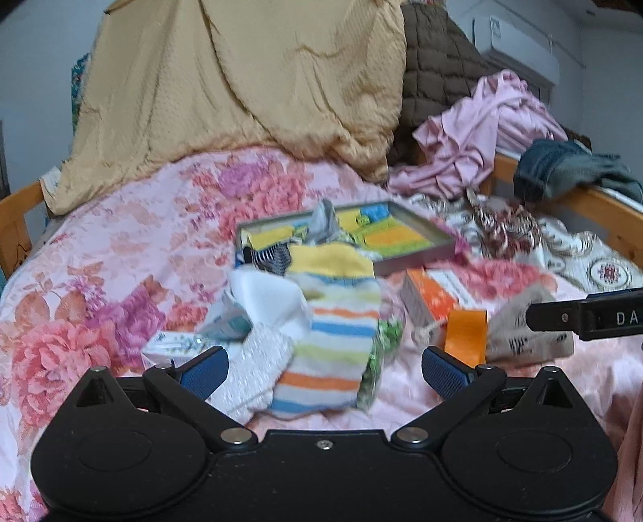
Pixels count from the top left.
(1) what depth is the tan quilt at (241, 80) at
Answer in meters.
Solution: Somewhere near 0.815 meters.
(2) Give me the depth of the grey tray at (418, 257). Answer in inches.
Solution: It's about 18.5 inches away.
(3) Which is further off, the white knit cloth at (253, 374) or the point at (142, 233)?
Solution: I'd go with the point at (142, 233).
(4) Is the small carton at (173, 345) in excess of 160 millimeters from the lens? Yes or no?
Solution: Yes.
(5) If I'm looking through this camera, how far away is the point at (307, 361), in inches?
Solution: 9.6 inches from the camera.
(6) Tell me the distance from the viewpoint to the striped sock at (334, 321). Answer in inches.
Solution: Looks like 10.4 inches.
